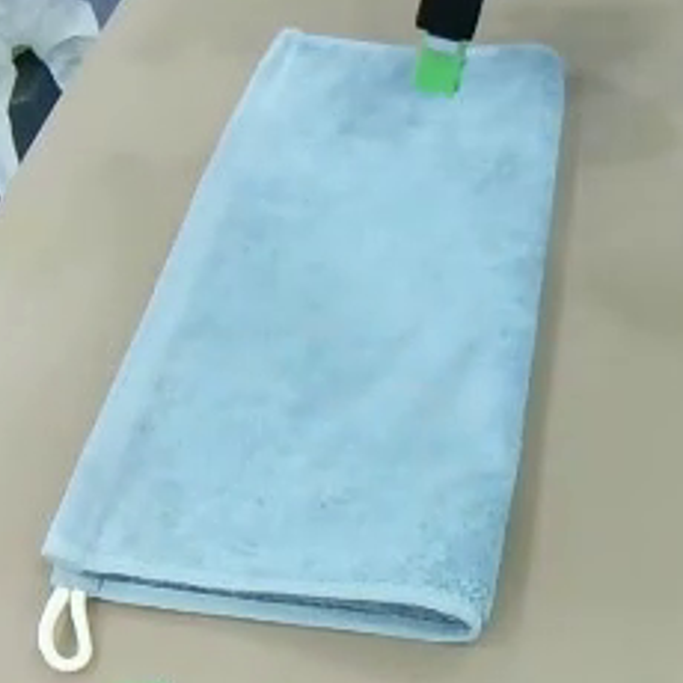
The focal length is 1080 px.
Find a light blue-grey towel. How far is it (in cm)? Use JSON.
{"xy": [298, 455], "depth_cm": 42.9}
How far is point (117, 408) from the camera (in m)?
0.440
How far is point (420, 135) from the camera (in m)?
0.550
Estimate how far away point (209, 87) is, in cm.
57.6
